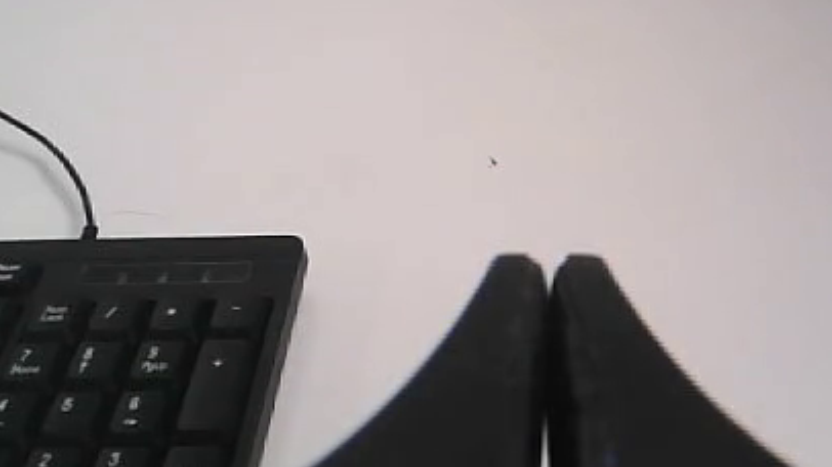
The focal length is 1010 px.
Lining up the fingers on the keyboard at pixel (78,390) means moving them 5.4 inches left and 4.5 inches down.
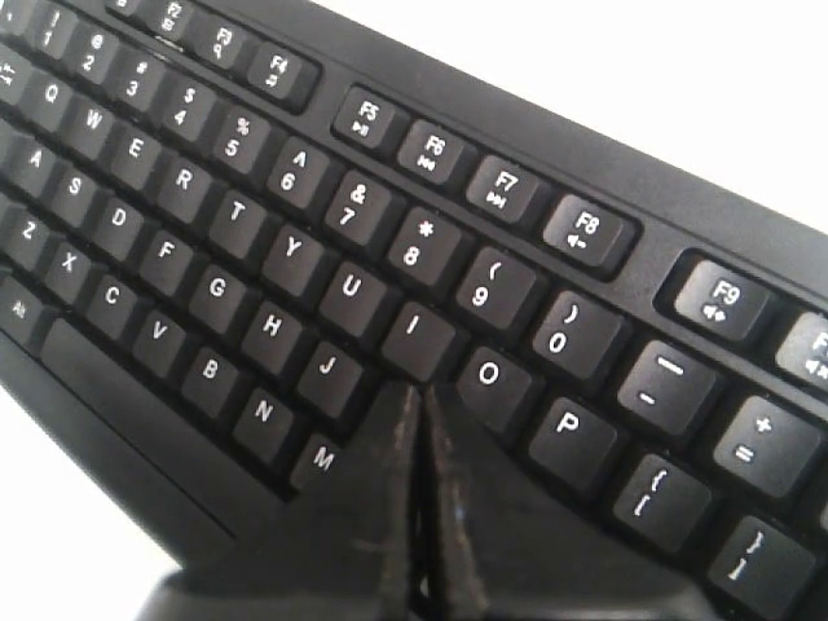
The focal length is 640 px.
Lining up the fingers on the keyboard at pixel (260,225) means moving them 1.5 inches left and 1.2 inches up.
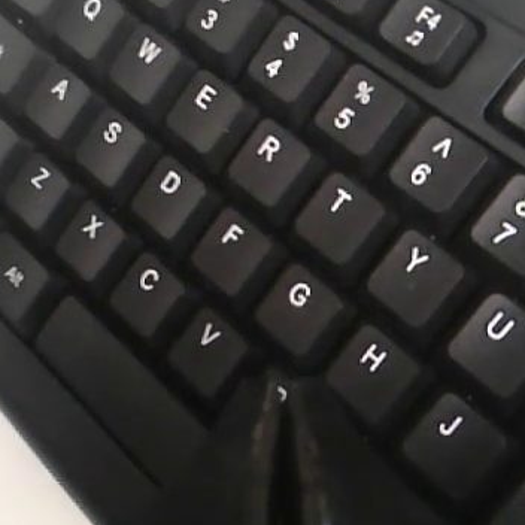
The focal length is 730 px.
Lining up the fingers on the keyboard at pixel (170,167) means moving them 0.9 inches left and 1.5 inches up.
